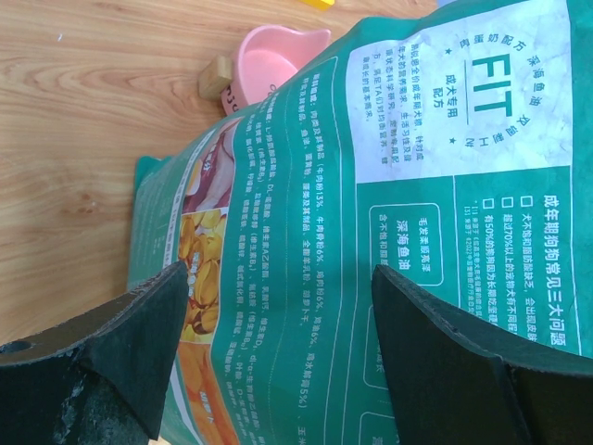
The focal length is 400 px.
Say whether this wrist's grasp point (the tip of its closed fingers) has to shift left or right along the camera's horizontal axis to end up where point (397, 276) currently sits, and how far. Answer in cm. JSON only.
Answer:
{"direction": "right", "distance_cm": 3.9}

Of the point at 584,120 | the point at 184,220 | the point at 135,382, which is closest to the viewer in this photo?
the point at 135,382

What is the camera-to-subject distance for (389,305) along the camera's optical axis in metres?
0.127

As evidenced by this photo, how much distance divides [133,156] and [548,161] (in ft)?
0.986

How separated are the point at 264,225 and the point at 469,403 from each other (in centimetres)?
10.1

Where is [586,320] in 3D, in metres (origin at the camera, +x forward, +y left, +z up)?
(0.117, -0.084, -0.028)

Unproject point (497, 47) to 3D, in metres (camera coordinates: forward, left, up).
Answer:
(0.122, -0.060, 0.053)

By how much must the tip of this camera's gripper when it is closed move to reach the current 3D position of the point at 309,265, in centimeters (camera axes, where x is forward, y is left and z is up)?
(0.2, -1.1, 0.3)

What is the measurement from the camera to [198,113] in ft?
1.246

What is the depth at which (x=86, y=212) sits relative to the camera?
0.979ft

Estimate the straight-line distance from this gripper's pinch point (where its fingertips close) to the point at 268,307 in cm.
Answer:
1.6

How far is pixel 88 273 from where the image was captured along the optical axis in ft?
0.956

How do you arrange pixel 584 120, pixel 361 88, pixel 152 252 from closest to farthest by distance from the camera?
pixel 584 120
pixel 361 88
pixel 152 252

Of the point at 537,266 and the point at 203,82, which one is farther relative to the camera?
the point at 203,82

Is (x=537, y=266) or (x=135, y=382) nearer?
(x=135, y=382)

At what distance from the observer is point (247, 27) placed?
1.447 ft

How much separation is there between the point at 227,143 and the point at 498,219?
114 millimetres

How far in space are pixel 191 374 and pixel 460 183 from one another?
12.6cm

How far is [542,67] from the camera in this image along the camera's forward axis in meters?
0.118

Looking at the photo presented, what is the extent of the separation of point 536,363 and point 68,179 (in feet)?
1.035

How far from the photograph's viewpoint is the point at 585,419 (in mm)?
51

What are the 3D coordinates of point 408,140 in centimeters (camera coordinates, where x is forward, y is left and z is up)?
(13.6, -3.7, 2.8)

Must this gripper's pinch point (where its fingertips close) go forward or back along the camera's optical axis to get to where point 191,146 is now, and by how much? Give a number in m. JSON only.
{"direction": "forward", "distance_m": 0.076}

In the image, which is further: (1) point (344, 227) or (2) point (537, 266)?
(1) point (344, 227)

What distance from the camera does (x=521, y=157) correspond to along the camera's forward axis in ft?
0.400

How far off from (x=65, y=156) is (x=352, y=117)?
0.246m

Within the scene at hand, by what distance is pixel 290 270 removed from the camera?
0.153 metres
